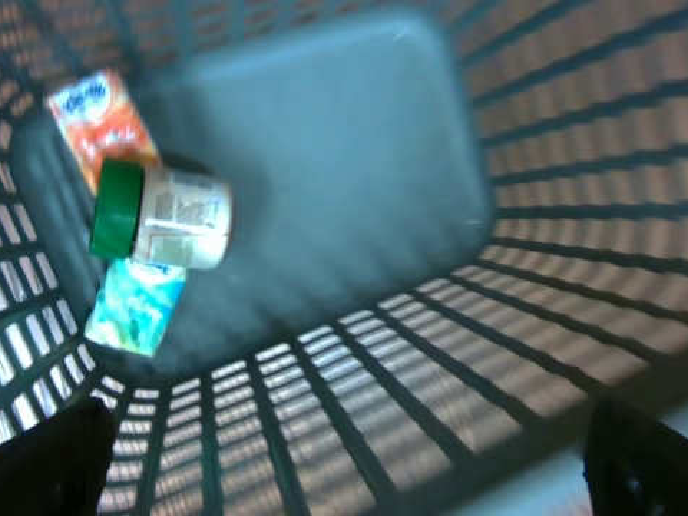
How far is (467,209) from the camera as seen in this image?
1.406 ft

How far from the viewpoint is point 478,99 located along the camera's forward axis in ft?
1.294

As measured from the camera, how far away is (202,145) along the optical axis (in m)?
0.362

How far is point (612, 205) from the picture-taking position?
0.310 meters

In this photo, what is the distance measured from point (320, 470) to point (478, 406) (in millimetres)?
82

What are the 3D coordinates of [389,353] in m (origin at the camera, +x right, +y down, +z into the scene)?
(0.029, 0.062, 0.305)

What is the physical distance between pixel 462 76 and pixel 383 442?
314mm

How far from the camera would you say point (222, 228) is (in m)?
0.306

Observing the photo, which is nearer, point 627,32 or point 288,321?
point 627,32

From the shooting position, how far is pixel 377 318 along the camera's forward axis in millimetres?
364

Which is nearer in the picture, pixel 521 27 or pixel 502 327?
pixel 502 327

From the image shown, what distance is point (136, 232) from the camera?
0.288 m

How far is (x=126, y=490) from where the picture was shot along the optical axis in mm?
242

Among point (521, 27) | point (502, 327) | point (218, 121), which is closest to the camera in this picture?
point (502, 327)

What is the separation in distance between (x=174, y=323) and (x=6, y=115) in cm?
18.1

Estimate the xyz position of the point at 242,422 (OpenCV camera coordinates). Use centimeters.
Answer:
(-6.0, 9.8, 27.6)

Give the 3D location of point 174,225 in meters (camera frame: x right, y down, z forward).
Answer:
(-0.107, -0.020, 0.292)

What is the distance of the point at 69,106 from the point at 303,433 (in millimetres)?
264

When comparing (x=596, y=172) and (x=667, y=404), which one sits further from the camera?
(x=596, y=172)

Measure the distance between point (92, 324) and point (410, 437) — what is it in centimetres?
23.7

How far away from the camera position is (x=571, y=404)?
0.209 metres

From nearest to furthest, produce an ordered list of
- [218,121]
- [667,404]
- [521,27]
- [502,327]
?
1. [667,404]
2. [502,327]
3. [521,27]
4. [218,121]

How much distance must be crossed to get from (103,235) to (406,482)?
223 mm
